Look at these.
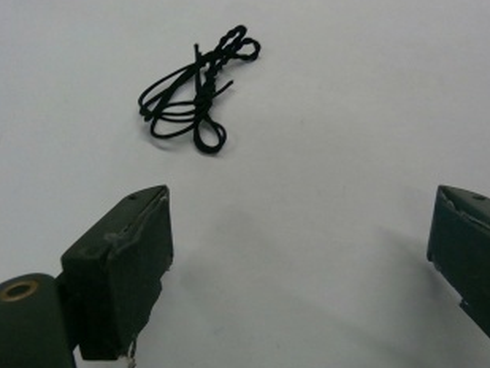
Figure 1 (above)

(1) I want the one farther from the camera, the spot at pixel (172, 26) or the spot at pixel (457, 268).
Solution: The spot at pixel (172, 26)
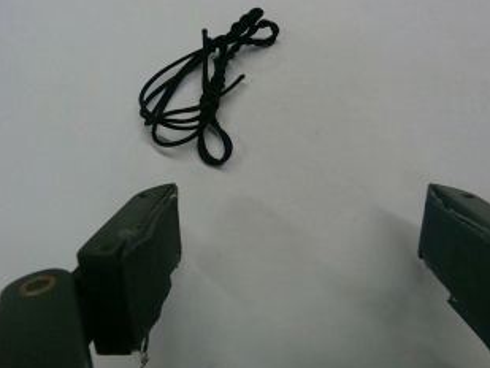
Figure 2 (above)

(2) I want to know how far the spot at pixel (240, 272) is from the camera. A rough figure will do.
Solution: 0.11 meters
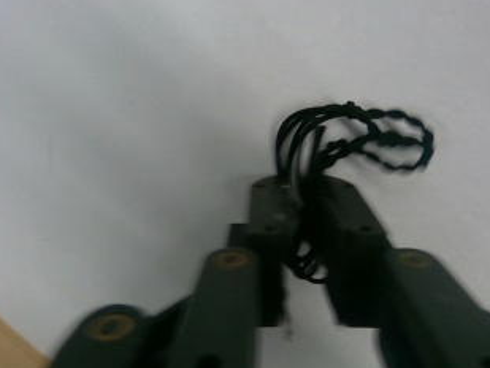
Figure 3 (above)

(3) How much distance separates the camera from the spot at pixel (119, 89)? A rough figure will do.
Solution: 0.11 meters
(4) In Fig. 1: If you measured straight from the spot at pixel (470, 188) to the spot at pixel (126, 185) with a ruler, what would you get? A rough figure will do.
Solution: 0.13 meters
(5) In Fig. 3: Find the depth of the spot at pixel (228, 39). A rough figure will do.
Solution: 0.10 meters
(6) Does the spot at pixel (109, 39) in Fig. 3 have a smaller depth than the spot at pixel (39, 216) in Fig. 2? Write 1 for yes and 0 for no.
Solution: 1
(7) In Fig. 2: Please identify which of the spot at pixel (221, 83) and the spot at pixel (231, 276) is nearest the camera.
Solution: The spot at pixel (231, 276)
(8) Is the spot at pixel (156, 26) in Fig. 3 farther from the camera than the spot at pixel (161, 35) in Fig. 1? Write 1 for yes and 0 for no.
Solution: 0
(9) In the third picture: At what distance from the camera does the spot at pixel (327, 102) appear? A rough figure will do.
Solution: 0.10 meters
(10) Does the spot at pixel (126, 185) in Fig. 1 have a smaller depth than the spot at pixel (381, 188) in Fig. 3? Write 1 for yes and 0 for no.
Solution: 0
